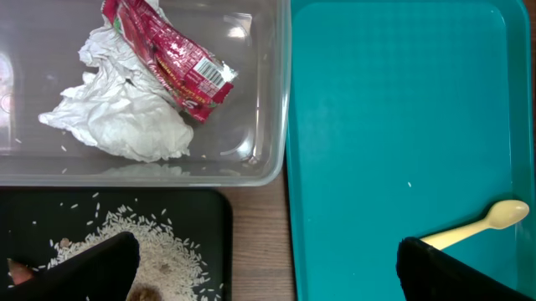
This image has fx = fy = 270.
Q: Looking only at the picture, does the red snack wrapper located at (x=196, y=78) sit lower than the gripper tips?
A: no
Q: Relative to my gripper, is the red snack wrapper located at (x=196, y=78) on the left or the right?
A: left
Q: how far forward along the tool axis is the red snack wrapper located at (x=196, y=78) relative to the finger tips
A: around 19.5cm
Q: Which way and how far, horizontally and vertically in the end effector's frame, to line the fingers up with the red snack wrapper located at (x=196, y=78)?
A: left by 7.0cm, then up by 2.1cm
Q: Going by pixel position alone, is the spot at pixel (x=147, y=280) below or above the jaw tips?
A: below
